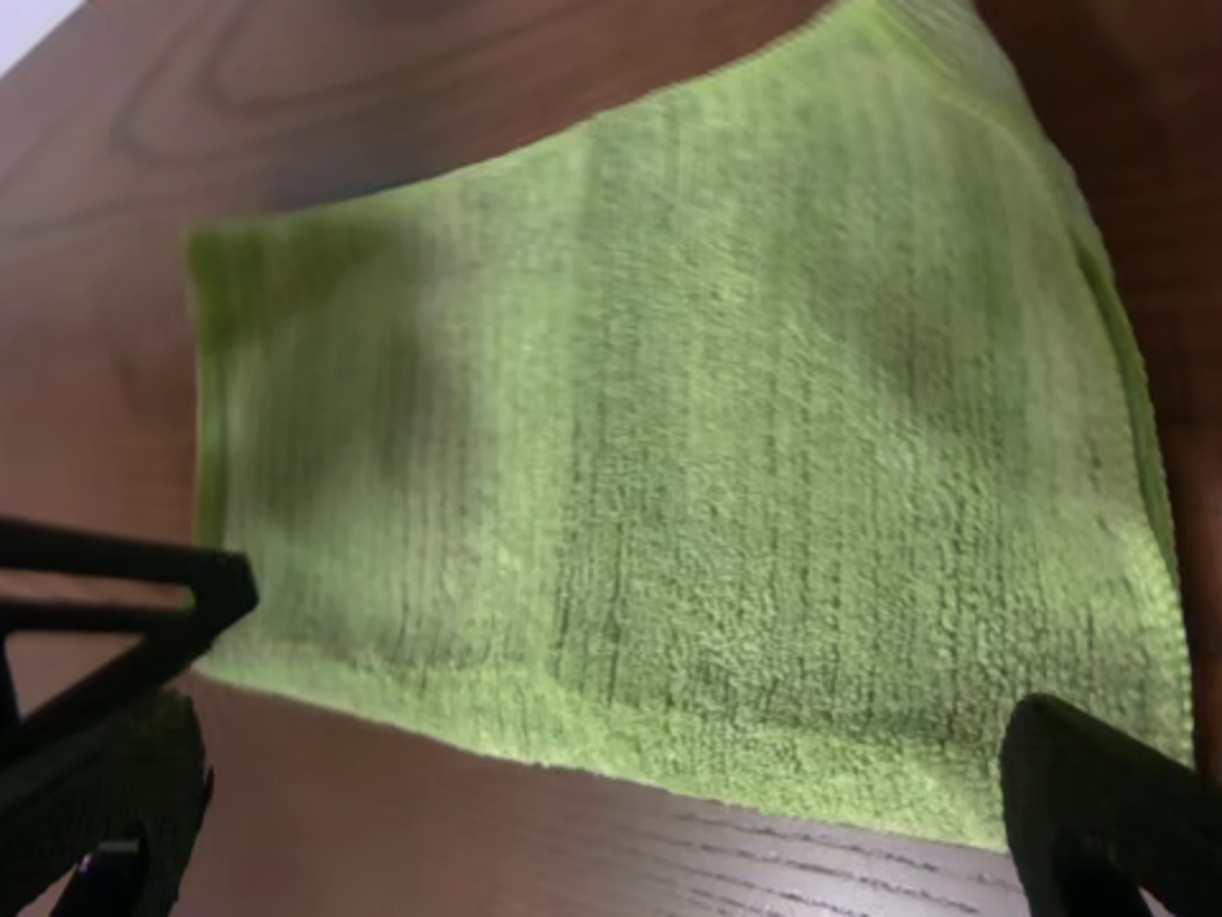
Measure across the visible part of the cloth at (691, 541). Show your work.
Physical size ~ 16.9 cm
Edges: (680, 84), (698, 794)
Apparent size = sqrt((698 - 680)**2 + (794 - 84)**2) = 710 px
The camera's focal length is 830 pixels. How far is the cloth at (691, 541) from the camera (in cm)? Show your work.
Depth = focal length * physical size / apparent size = 830 * 16.9 / 710 = 19.8 cm
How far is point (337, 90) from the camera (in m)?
0.299
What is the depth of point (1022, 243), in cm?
15.6
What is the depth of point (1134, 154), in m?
0.148
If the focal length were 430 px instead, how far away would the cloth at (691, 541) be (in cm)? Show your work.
Depth = focal length * physical size / apparent size = 430 * 16.9 / 710 = 10.2 cm
